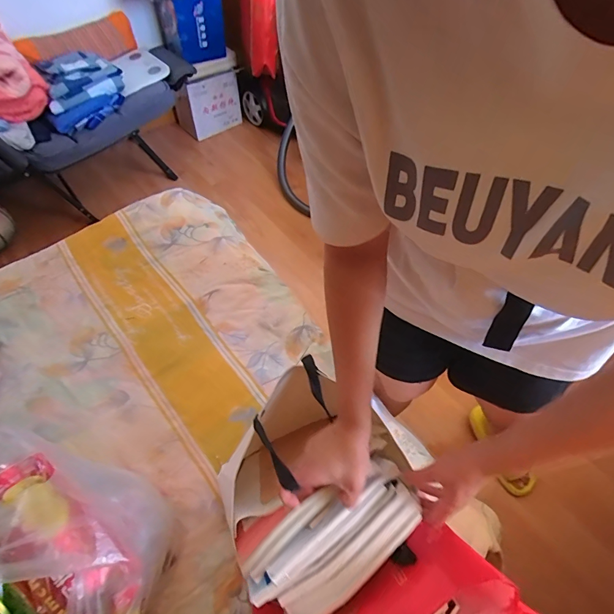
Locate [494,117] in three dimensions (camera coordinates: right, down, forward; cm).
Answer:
(10.4, -10.6, 20.8)

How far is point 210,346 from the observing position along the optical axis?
35.53 inches

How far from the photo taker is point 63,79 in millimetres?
1372

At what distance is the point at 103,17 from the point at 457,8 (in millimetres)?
1994

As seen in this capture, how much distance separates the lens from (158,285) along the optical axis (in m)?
0.97

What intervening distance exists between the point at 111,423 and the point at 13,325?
1.220ft

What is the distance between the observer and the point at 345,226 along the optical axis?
0.39m

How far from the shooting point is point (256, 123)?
2142 millimetres

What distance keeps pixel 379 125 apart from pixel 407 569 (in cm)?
50.3

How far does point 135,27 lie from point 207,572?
2.13 meters

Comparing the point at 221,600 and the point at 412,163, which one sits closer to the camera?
the point at 412,163

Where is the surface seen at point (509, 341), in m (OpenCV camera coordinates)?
(0.251, 0.042, 0.460)

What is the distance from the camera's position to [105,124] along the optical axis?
1.42m

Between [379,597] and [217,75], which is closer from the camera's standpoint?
[379,597]

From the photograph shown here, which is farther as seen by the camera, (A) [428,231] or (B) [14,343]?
(B) [14,343]

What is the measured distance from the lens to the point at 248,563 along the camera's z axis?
0.46 metres

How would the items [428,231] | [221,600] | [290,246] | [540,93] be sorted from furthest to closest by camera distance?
1. [290,246]
2. [221,600]
3. [428,231]
4. [540,93]

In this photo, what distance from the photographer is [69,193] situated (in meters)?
1.59

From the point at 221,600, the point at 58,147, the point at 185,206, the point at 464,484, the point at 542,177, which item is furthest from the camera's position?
the point at 58,147

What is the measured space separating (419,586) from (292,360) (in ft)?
1.69

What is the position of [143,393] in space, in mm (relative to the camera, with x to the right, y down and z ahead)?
(-359, 191, 814)

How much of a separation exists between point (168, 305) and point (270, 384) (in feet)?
1.10

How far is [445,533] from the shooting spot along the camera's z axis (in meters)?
0.49
